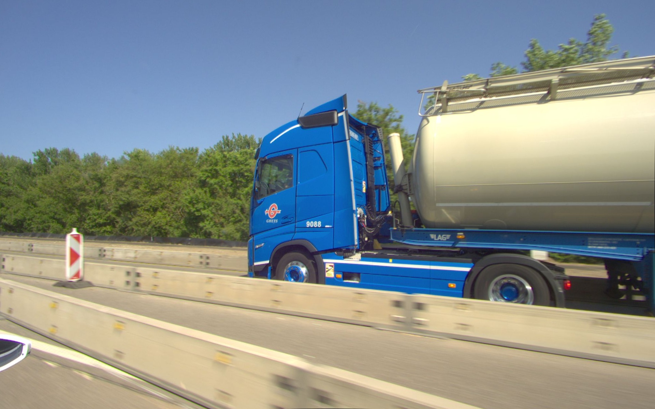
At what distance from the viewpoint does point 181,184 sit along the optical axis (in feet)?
99.6

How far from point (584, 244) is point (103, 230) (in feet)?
123

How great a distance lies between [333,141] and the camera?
647 centimetres

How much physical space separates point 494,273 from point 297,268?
12.9 feet

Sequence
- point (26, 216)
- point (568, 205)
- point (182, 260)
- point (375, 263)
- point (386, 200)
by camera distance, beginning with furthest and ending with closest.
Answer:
1. point (26, 216)
2. point (182, 260)
3. point (386, 200)
4. point (375, 263)
5. point (568, 205)

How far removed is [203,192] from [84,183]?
1536 cm

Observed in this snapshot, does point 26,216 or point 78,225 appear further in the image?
point 26,216

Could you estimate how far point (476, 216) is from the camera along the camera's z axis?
5.62 m

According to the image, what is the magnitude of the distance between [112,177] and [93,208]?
3.50 meters

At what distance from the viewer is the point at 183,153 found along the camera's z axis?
30.5 metres

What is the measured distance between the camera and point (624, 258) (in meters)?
4.89

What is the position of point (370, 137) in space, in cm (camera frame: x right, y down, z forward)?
(78, -129, 607)

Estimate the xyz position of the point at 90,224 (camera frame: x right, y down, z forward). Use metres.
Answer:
(-22.83, 1.25, 32.27)

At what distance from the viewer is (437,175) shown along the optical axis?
6.14m

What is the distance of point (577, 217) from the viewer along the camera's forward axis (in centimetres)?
505

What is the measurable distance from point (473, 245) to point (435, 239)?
0.62m

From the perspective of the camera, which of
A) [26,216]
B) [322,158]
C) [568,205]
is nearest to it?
[568,205]

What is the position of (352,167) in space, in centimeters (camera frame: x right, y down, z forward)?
(45, -78, 626)

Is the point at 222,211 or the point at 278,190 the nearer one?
the point at 278,190

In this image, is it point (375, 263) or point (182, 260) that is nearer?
point (375, 263)

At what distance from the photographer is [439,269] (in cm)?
548

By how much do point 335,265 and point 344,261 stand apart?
0.72 feet

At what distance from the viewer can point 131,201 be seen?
31.5m
